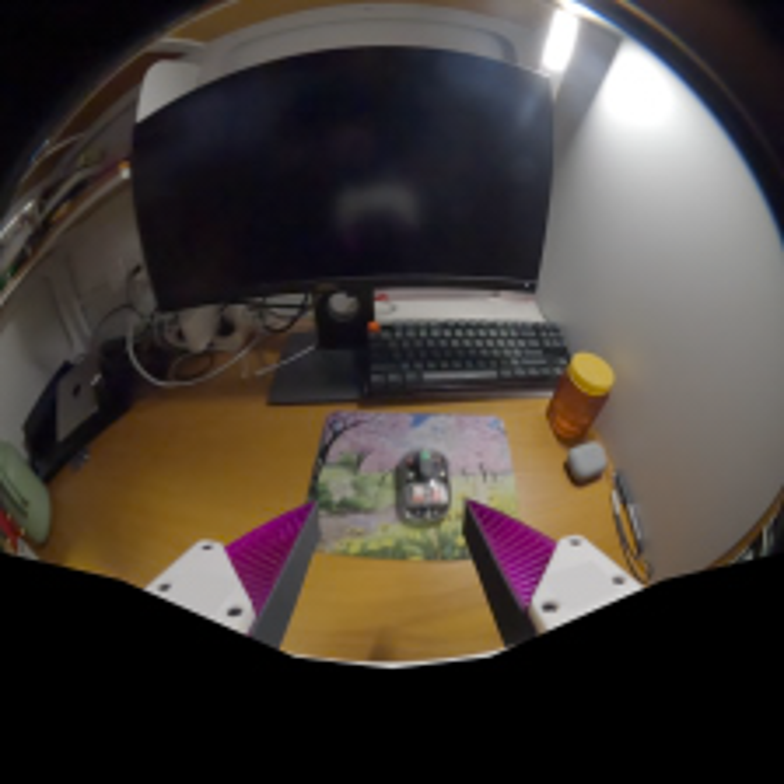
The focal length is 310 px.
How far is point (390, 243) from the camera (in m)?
0.328
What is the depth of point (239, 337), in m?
0.573
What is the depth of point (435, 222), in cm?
31.3
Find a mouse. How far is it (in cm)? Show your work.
Pixel: (421, 488)
Endpoints: (397, 486), (449, 486)
Apparent span = 449 - 397 = 52 px
Physical span ≈ 6.1 cm
Depth = focal length × physical span / apparent span = 310 × 6.1 / 52 = 36.4 cm
